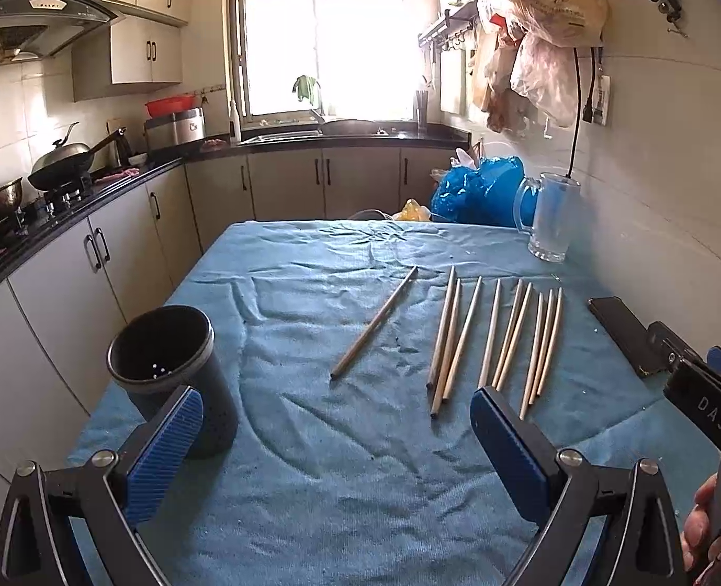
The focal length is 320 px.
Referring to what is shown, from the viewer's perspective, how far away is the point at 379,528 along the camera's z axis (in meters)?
0.18

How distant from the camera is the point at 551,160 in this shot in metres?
0.74

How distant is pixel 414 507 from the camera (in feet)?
0.62

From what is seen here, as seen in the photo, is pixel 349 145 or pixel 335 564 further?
pixel 349 145

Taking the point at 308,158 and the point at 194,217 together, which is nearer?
the point at 308,158

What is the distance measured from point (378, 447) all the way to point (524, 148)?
1033 mm

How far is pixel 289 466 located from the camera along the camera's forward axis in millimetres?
216

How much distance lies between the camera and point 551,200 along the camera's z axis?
485 mm

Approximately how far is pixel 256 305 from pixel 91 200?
93.8cm

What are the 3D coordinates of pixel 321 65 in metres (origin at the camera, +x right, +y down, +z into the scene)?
(-0.221, -1.458, 1.676)

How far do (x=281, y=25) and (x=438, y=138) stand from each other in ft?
4.36

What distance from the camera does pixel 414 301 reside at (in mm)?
409

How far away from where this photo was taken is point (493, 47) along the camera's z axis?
0.77 metres

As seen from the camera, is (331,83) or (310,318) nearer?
(310,318)

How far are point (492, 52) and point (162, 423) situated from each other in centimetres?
120.5

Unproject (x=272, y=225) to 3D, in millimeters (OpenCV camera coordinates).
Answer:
(-173, -133, 609)

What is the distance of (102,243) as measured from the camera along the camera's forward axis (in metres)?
0.84
